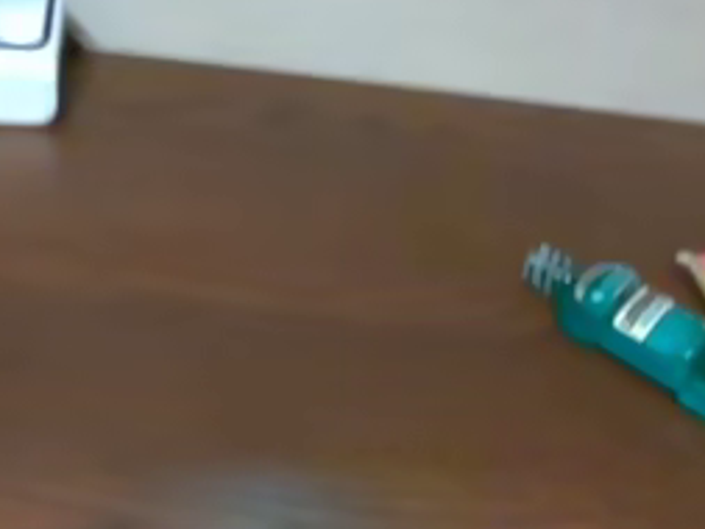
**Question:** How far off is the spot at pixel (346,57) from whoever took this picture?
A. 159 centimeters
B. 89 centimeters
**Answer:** B. 89 centimeters

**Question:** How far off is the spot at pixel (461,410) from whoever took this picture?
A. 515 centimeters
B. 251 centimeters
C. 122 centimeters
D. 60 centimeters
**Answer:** D. 60 centimeters

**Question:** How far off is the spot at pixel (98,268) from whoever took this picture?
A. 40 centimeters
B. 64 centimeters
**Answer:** B. 64 centimeters

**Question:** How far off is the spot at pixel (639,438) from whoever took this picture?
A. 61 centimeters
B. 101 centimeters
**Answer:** A. 61 centimeters

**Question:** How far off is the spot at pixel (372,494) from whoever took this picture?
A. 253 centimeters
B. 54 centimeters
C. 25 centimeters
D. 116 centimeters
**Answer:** B. 54 centimeters

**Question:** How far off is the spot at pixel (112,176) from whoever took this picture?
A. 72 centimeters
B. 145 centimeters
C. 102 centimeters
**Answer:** A. 72 centimeters

